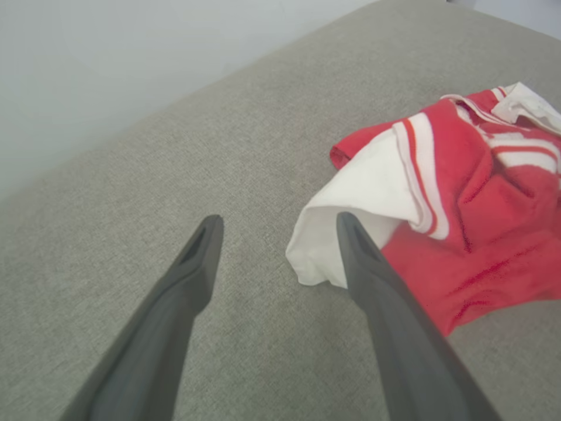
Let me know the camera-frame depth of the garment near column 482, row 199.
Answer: 110 millimeters.
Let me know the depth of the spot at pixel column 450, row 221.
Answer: 115 millimeters.
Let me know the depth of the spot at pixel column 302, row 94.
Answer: 304 millimeters.
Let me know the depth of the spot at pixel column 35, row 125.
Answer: 392 millimeters.
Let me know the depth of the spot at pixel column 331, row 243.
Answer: 158 millimeters.
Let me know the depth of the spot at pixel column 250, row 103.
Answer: 306 millimeters.
